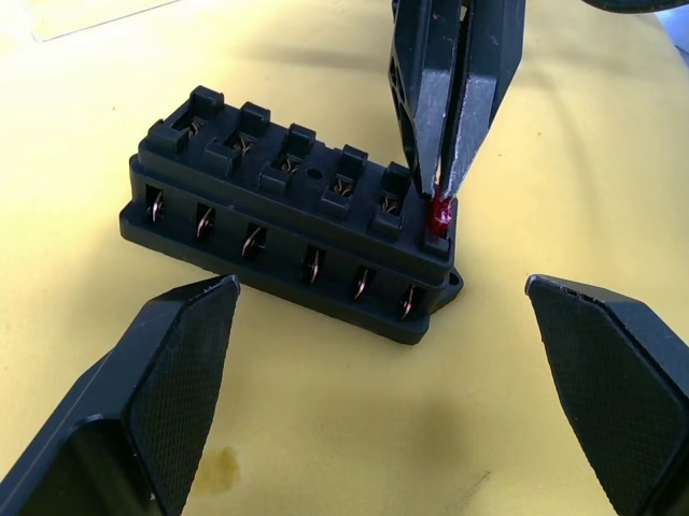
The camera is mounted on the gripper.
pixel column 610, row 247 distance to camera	6.0 in
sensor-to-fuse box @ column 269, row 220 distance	4.7 in
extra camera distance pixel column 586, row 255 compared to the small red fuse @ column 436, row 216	1.5 in
